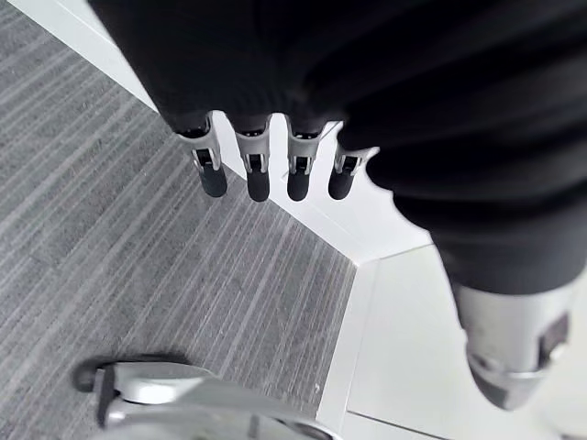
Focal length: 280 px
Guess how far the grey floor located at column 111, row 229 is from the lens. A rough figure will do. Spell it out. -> fifty-five centimetres
